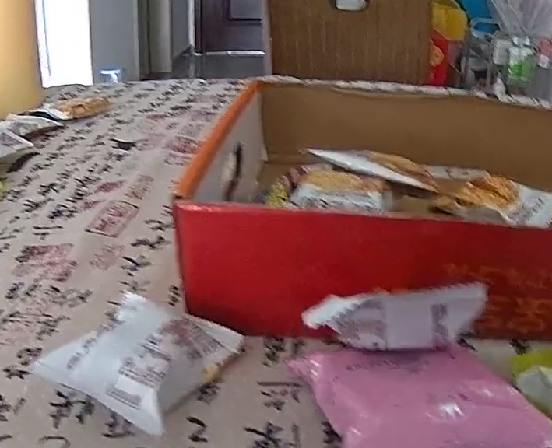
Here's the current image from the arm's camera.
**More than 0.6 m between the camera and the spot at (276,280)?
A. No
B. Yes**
A

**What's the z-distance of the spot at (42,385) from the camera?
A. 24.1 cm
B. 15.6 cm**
A

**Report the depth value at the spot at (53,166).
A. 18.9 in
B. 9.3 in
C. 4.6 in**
A

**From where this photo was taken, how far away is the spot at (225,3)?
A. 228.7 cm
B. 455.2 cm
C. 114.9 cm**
B

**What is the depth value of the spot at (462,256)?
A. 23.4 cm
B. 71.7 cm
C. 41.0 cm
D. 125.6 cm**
A

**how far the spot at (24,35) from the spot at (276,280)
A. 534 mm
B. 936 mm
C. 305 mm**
A

